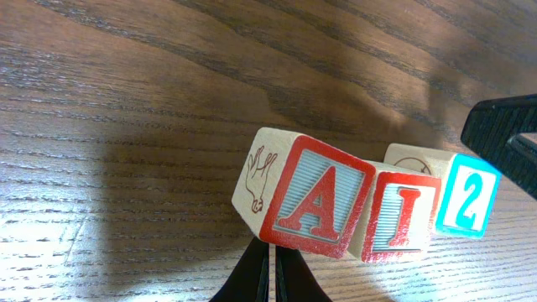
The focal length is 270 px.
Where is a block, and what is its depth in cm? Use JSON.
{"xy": [303, 187], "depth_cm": 7.2}
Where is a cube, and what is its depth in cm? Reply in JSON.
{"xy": [390, 239], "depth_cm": 8.7}
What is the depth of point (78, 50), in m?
0.075
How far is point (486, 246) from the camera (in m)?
0.161
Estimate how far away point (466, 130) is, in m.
0.104
